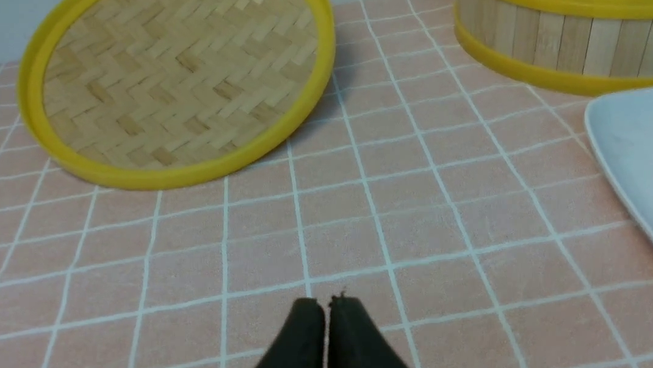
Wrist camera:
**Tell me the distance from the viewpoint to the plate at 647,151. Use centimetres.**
35.2

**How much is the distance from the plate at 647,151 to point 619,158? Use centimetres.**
2.1

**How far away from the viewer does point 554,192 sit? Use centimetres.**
34.6

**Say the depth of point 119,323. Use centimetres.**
30.3

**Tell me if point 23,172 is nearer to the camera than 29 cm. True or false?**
False.

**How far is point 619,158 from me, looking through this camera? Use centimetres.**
34.6

